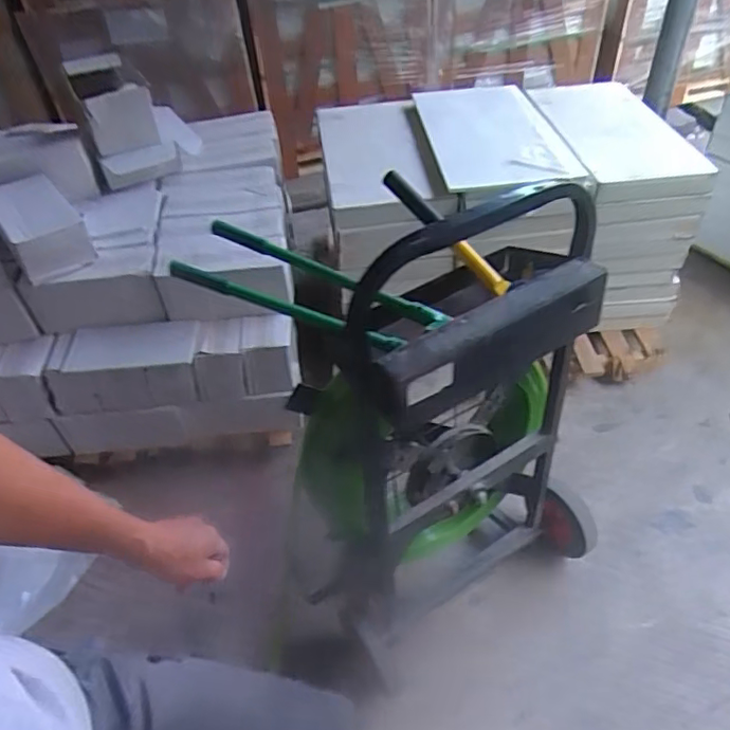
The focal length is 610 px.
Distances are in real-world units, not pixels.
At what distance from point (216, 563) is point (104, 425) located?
117.5cm

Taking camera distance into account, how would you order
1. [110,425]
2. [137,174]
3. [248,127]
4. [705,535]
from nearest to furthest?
[705,535]
[110,425]
[137,174]
[248,127]

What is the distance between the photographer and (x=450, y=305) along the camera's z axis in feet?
3.250

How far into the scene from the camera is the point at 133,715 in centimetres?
54.8

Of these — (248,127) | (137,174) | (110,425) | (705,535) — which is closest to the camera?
(705,535)

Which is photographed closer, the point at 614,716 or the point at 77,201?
the point at 614,716

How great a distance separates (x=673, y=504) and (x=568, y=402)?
0.392 metres

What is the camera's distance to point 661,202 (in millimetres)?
1668

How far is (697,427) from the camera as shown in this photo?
1.774 metres

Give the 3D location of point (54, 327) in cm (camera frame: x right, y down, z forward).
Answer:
(-84.6, -10.2, 166.9)

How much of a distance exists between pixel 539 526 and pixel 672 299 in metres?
0.923

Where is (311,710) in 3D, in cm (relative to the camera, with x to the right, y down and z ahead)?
(-6.1, 39.7, 70.3)

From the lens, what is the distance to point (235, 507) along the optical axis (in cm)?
162.2

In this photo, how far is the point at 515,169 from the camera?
1736mm

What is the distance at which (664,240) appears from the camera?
1.768 metres

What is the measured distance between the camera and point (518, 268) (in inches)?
42.13

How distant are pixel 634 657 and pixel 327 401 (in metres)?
0.909

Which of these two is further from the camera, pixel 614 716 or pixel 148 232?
pixel 148 232

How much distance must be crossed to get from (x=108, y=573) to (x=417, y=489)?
0.935 metres

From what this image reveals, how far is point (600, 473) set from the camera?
1.695m

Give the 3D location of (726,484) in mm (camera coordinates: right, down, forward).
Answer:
(973, 321, 1650)

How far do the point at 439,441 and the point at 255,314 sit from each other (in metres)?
0.738

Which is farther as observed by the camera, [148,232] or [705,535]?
[148,232]
